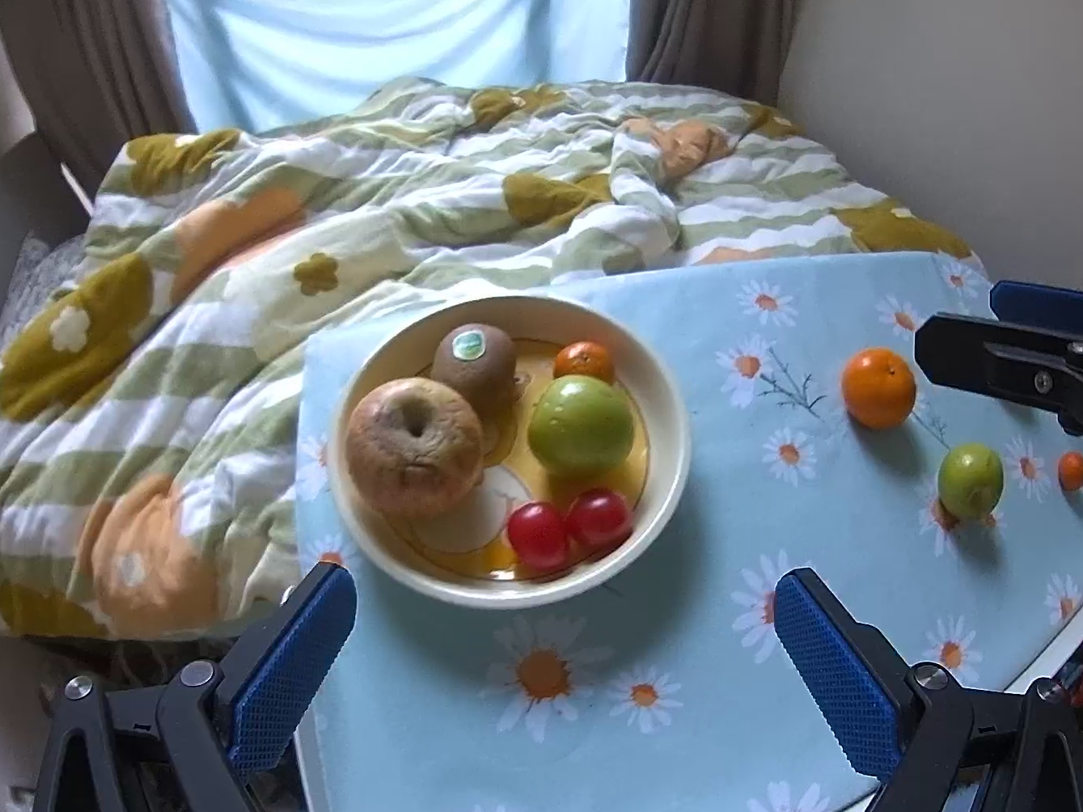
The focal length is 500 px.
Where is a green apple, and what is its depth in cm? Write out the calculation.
Position in the image: (581, 422)
Endpoints: (530, 421), (633, 432)
Apparent span = sqrt((633 - 530)^2 + (432 - 421)^2) = 104 px
Actual span: about 5.3 cm
Depth = focal length * actual span / apparent span = 500 * 5.3 / 104 = 25.5 cm
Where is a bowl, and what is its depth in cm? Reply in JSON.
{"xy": [550, 323], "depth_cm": 32.3}
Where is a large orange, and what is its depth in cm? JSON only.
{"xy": [877, 382], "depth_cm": 28.2}
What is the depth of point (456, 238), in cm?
68.2
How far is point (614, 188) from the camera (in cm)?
69.4
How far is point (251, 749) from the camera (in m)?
0.056
